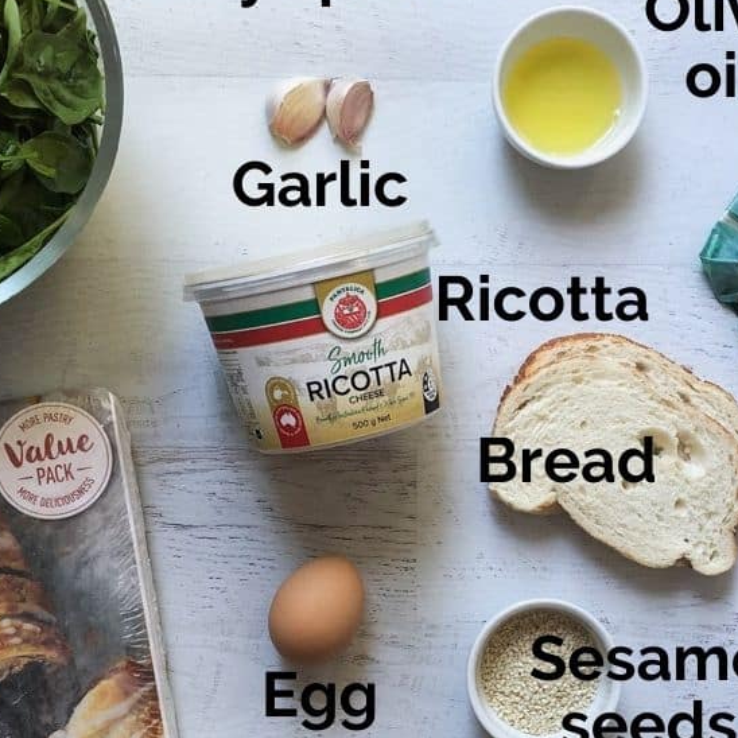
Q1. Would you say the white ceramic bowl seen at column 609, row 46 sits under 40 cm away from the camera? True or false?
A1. false

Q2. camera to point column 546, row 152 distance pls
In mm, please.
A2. The camera is 829 mm from point column 546, row 152.

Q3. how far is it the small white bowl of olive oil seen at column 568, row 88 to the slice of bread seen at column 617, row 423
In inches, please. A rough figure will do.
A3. Estimated: 6 in.

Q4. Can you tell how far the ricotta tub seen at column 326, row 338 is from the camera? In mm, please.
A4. About 758 mm from the camera.

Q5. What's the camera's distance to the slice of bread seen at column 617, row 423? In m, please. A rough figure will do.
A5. The camera is 0.84 m from the slice of bread seen at column 617, row 423.

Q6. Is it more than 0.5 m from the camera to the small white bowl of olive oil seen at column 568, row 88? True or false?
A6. true

